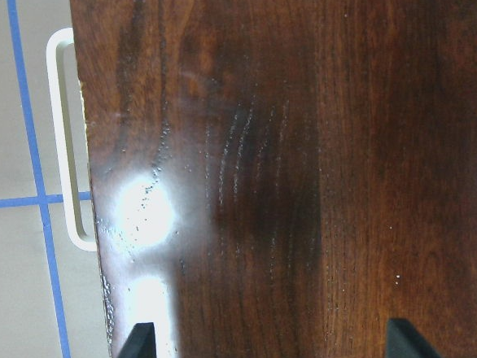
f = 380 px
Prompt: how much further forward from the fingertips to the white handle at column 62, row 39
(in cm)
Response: About 13 centimetres

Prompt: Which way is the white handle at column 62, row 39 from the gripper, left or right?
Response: Left

